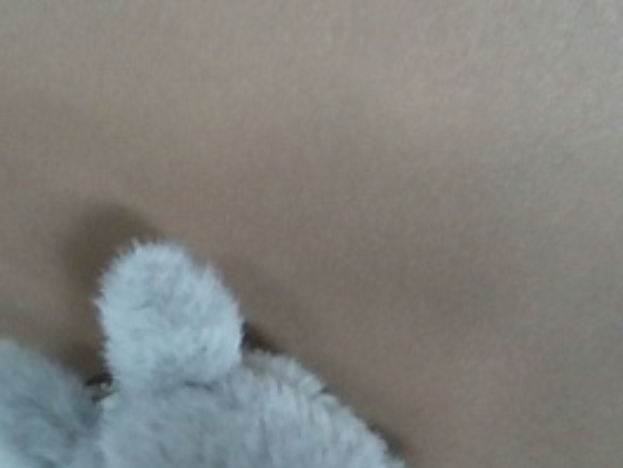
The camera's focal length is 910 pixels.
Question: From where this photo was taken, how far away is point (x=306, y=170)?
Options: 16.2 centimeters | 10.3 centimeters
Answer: 16.2 centimeters

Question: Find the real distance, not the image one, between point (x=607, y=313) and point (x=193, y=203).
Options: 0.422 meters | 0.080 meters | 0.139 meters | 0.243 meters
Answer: 0.080 meters

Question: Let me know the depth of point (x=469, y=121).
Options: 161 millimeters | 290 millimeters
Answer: 161 millimeters

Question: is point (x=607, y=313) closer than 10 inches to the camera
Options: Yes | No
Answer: Yes

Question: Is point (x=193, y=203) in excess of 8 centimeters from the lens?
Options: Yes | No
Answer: Yes

